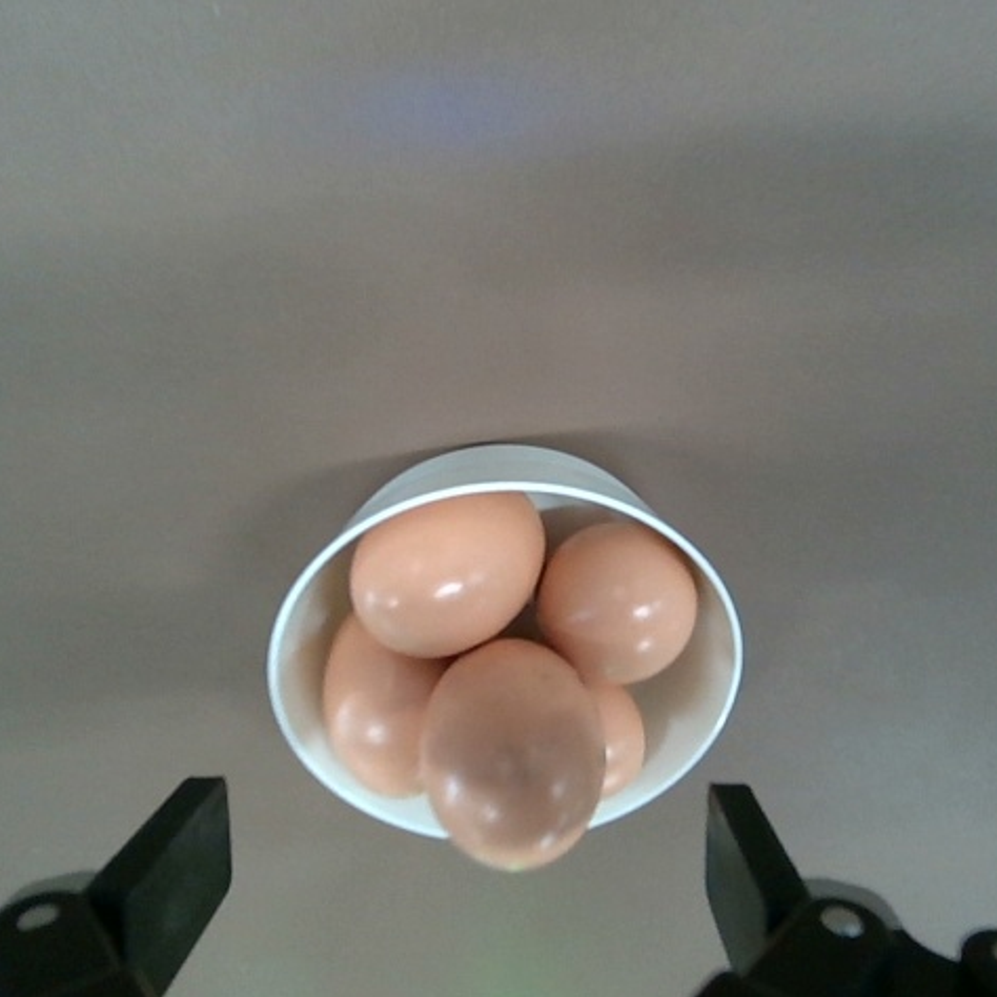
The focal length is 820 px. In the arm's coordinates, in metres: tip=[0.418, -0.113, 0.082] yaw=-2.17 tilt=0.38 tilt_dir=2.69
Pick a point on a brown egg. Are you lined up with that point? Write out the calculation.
Brown egg: pixel (512, 741)
Where the gripper would land: (473, 747)
Error right in the picture: about 0.007 m
Error up in the picture: about 0.001 m
Picture right, in the arm's axes = (cos(yaw), sin(yaw)) = (cos(-2.17), sin(-2.17)) = (-0.564, -0.826)
Picture up, in the arm's axes = (-sin(yaw), cos(yaw)) = (0.826, -0.564)
Move = error right * picture right + error up * picture up = 0.007 * (-0.564, -0.826) + 0.001 * (0.826, -0.564) = (-0.003, -0.006) m
Goal = tip + move = (0.418, -0.113) + (-0.003, -0.006) = (0.415, -0.119) m
Distance to move = sqrt((-0.003)^2 + (-0.006)^2) = 0.007 m
Lined up (within 0.02 m)? 0.007 < 0.02, so yes
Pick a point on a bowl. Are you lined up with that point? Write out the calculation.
Bowl: pixel (684, 701)
Where the gripper would land: (473, 747)
Error right in the picture: about 0.058 m
Error up in the picture: about -0.027 m (measured in the arm's xy plane; from this camera angle, the point appears above the landing spot)
Picture right, in the arm's axes = (cos(yaw), sin(yaw)) = (cos(-2.17), sin(-2.17)) = (-0.564, -0.826)
Picture up, in the arm's axes = (-sin(yaw), cos(yaw)) = (0.826, -0.564)
Move = error right * picture right + error up * picture up = 0.058 * (-0.564, -0.826) + (-0.027) * (0.826, -0.564) = (-0.055, -0.033) m
Goal = tip + move = (0.418, -0.113) + (-0.055, -0.033) = (0.363, -0.146) m
Distance to move = sqrt((-0.055)^2 + (-0.033)^2) = 0.064 m
Lined up (within 0.02 m)? 0.064 >= 0.02, so no
